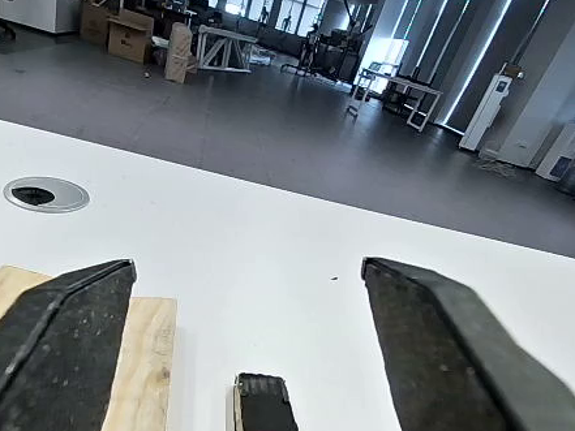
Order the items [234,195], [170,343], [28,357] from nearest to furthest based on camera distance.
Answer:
[28,357] → [170,343] → [234,195]

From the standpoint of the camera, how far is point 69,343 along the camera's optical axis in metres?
0.064

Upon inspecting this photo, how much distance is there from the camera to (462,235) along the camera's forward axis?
0.515m

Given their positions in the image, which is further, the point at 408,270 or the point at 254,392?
the point at 254,392

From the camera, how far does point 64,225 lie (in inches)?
10.41

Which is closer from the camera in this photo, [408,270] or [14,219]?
[408,270]

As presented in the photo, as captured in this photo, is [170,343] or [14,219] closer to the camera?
[170,343]

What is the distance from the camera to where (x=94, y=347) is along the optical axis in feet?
0.241

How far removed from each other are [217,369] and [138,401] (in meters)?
0.059

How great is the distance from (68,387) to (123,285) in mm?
30

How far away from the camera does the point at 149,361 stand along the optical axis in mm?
164

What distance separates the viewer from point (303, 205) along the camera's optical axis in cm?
43.5

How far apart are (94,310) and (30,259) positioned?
19.1 cm

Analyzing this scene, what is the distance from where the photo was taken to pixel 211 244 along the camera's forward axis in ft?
1.002

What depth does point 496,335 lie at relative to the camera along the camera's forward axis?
0.207 feet

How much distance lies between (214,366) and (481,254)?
38.3cm

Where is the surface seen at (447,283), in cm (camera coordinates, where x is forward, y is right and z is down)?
(7.5, 2.9, 1.3)

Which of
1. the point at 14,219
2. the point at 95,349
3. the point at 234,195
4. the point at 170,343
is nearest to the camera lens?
the point at 95,349

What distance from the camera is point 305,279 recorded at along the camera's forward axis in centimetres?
30.5

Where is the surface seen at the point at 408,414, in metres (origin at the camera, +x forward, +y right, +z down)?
(0.075, 0.023, 0.038)

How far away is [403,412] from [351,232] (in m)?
0.340

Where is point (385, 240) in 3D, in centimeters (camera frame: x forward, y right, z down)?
(42.4, 10.1, 2.7)
